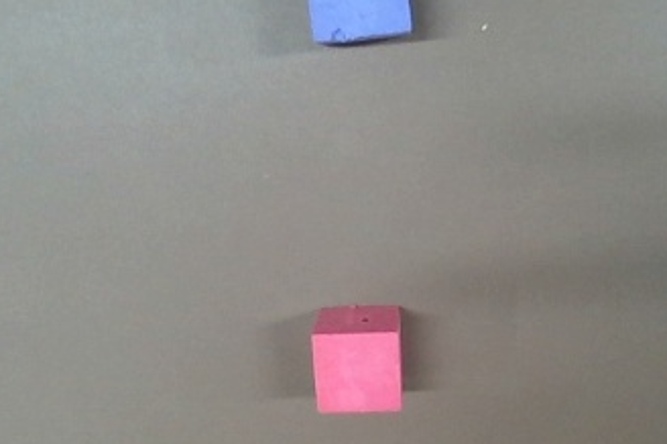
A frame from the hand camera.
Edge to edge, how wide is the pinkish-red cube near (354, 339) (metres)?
The pinkish-red cube near (354, 339): about 0.059 metres.
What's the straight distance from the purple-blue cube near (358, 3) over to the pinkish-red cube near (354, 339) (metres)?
I get 0.217 metres.
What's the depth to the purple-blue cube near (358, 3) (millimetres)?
The depth is 477 millimetres.
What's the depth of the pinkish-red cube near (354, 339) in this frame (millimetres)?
Estimated at 543 millimetres.
